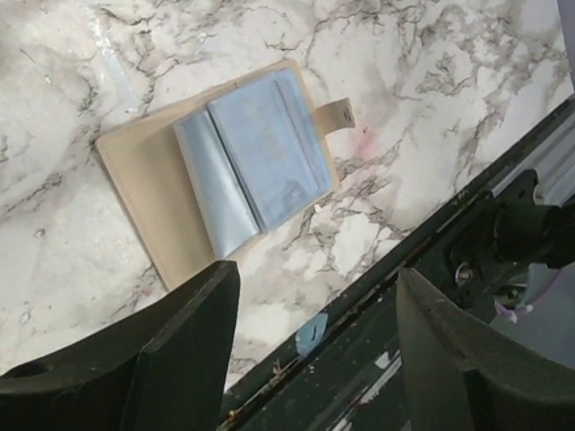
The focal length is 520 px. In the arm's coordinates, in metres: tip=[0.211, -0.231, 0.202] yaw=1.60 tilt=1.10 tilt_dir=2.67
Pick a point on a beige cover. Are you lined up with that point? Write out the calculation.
Beige cover: at (141, 156)
Where the gripper would land if lowered straight down: (93, 254)
Offset right in the image ≈ 0.026 m
Offset up in the image ≈ 0.057 m
Image right, in the arm's axes = (cos(yaw), sin(yaw)) = (cos(1.60), sin(1.60)) = (-0.029, 1.000)
Image up, in the arm's axes = (-sin(yaw), cos(yaw)) = (-1.000, -0.029)
Move = offset right · image right + offset up · image up = 0.026 · (-0.029, 1.000) + 0.057 · (-1.000, -0.029) = (-0.058, 0.024) m
Goal = tip + move = (0.211, -0.231) + (-0.058, 0.024) = (0.153, -0.207) m
Length of the move = √((-0.058)² + 0.024²) = 0.063 m
Lined up (within 0.02 m)? 0.063 ≥ 0.02, so no
